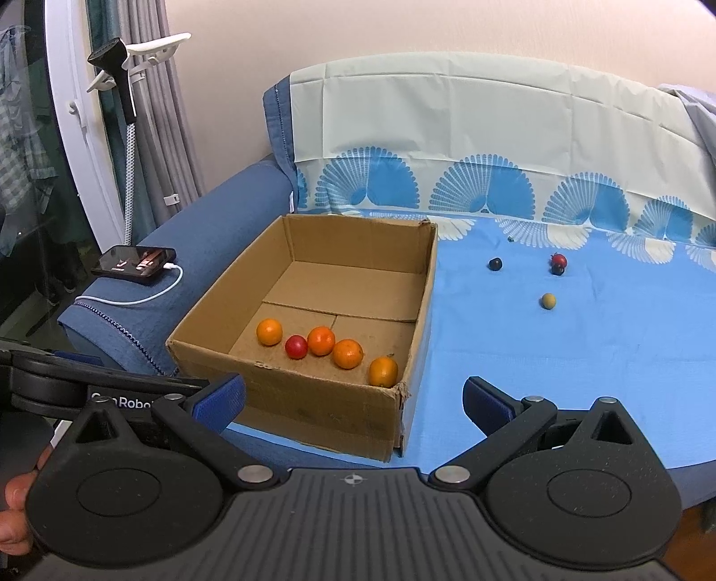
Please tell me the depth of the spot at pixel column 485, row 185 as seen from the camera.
29.6 in.
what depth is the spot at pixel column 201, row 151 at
42.3 in.
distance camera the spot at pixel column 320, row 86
28.4 in.
